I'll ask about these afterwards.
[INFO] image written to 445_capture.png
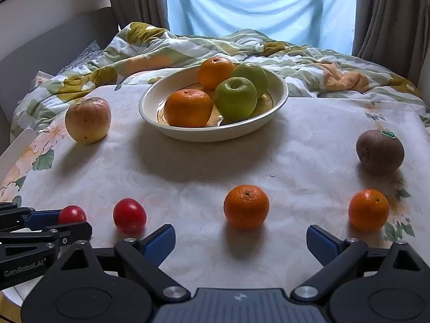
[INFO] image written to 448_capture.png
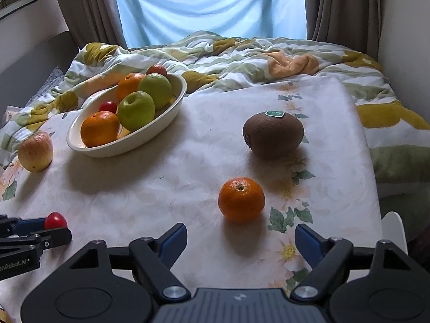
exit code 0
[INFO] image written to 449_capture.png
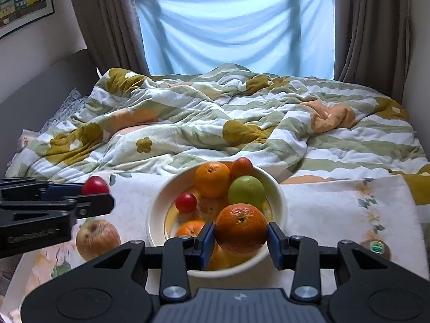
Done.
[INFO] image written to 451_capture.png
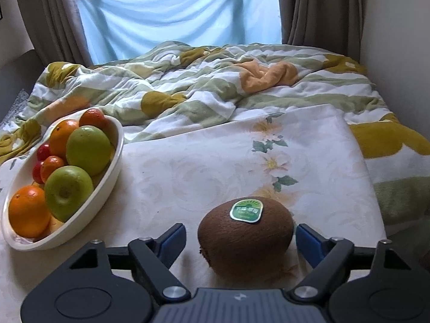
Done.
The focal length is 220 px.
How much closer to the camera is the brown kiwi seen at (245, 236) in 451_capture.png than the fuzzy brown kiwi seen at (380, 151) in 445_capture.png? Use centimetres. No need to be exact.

8 centimeters

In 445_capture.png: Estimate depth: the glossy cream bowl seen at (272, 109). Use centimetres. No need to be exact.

24 centimeters

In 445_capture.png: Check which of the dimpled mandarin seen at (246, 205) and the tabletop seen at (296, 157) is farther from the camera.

the tabletop

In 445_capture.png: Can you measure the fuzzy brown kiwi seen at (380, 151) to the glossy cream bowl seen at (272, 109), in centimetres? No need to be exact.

12 centimeters

